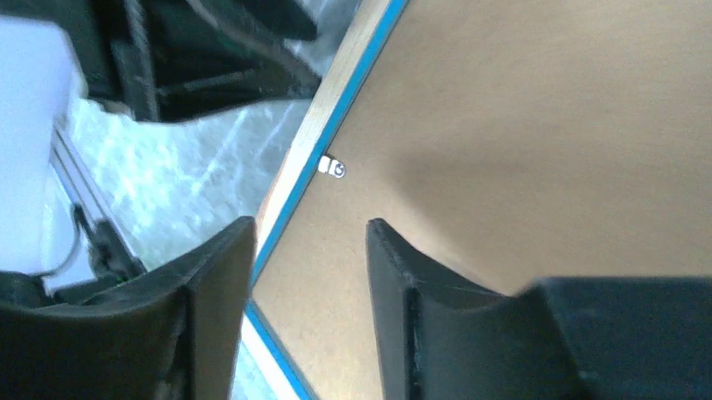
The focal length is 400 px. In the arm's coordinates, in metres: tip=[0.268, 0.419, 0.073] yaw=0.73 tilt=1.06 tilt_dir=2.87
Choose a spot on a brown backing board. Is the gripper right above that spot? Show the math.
Brown backing board: at (522, 144)
Going straight down, the gripper lands at: (390, 213)
Offset right in the image ≈ 0.056 m
Offset up in the image ≈ 0.030 m
Image right, in the arm's axes = (cos(yaw), sin(yaw)) = (cos(0.73), sin(0.73)) = (0.745, 0.667)
Image up, in the arm's axes = (-sin(yaw), cos(yaw)) = (-0.667, 0.745)
Move = offset right × image right + offset up × image up = 0.056 × (0.745, 0.667) + 0.030 × (-0.667, 0.745) = (0.022, 0.060) m
New position = tip + move = (0.268, 0.419) + (0.022, 0.060) = (0.290, 0.479) m
Distance to move = √(0.022² + 0.060²) = 0.064 m
Lined up (within 0.02 m)? 0.064 ≥ 0.02, so no
